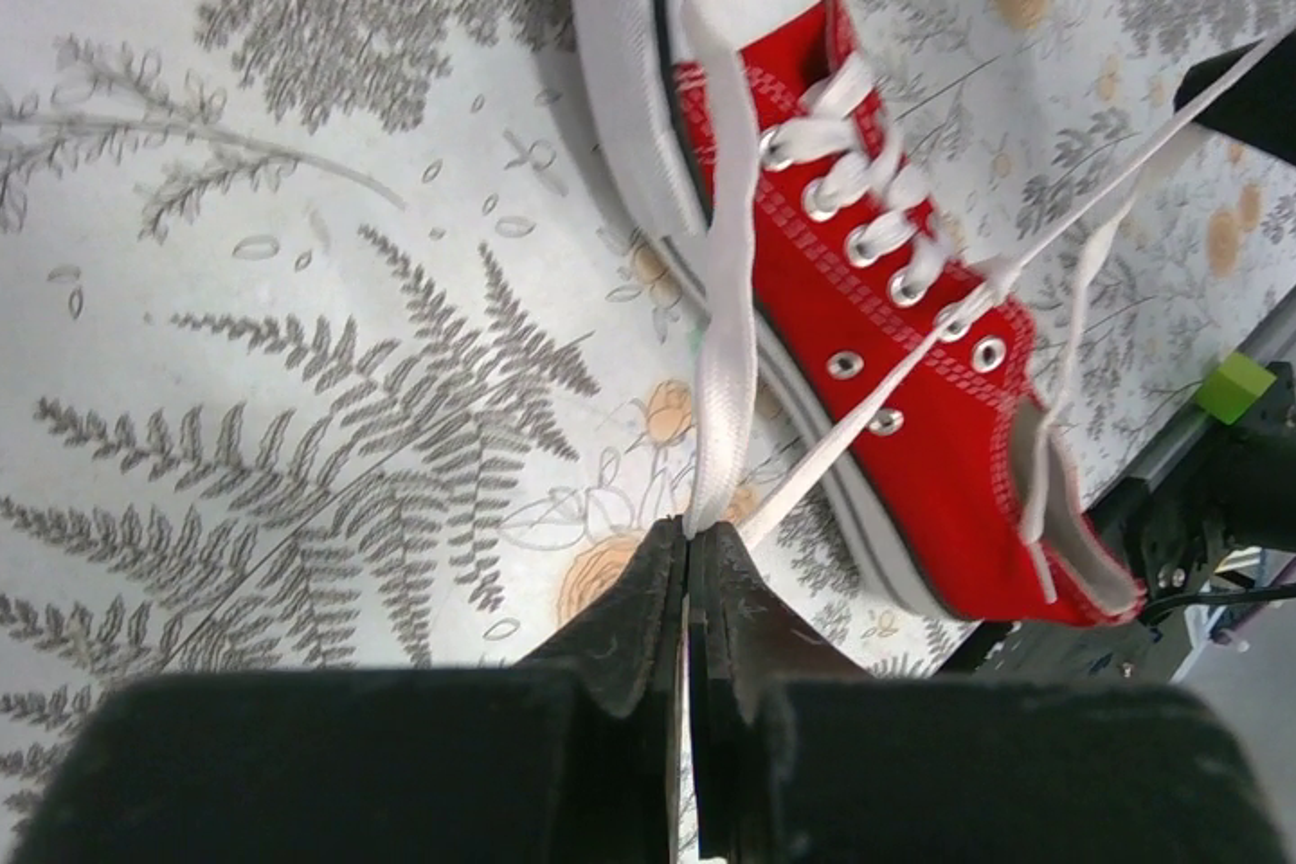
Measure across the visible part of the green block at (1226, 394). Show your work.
True span ≈ 3.7 cm
Endpoints: (1207, 413), (1257, 364)
Span in pixels = √((1257 - 1207)² + (413 - 364)²) = 70 px
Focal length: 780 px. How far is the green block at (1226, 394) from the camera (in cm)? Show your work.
Distance = focal length · true span / span in pixels = 780 · 3.7 / 70 = 41.2 cm
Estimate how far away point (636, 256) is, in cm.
22.0
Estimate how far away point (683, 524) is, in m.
0.136
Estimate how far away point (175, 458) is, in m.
0.162
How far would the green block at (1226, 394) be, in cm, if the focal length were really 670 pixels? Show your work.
Distance = focal length · true span / span in pixels = 670 · 3.7 / 70 = 35.4 cm
